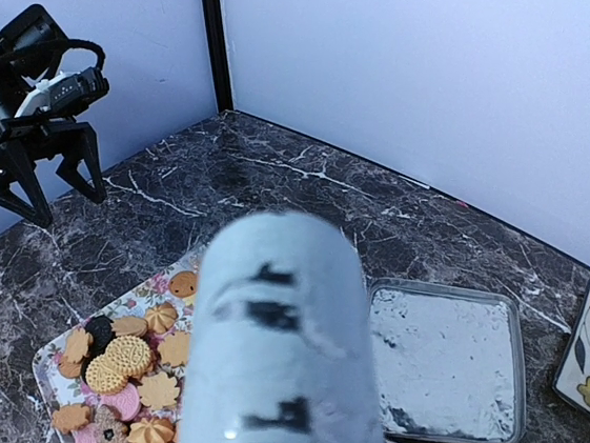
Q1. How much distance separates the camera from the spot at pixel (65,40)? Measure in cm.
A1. 28.5

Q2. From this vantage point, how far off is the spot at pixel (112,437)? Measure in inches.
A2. 10.3

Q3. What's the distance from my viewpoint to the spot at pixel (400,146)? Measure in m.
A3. 0.599

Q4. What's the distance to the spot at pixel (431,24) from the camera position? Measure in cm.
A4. 44.3

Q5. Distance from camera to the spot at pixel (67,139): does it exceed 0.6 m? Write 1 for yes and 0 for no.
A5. 0

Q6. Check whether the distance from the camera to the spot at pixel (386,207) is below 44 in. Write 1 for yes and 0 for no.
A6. 1

